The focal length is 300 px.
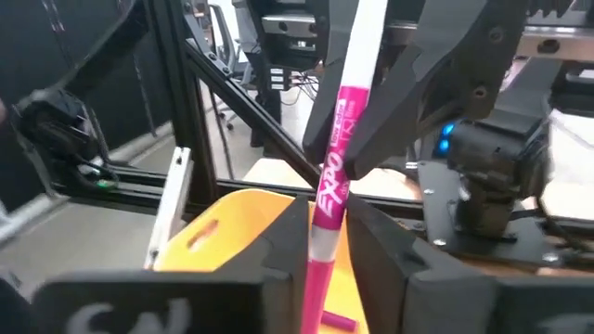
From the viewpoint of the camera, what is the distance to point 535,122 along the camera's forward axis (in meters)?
0.276

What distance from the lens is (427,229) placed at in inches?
13.91

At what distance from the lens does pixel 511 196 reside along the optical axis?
1.011 ft

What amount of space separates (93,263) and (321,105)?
1.625 m

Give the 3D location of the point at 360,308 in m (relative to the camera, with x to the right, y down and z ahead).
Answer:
(0.061, 0.136, 0.289)

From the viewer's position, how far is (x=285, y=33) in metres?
0.186

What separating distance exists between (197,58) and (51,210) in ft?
6.576

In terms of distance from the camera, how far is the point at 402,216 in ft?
1.315

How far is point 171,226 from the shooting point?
0.361 m

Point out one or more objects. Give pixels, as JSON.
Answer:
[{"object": "white band", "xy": [324, 250]}]

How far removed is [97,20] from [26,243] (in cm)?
135.2

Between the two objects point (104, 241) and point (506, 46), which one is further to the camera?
point (104, 241)

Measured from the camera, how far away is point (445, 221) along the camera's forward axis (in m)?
0.364

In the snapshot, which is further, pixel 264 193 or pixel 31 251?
pixel 31 251

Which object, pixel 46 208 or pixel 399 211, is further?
pixel 46 208

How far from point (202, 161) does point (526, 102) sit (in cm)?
36.2

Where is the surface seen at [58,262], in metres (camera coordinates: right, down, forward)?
(-1.104, 0.440, 1.379)

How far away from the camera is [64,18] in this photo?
5.586ft
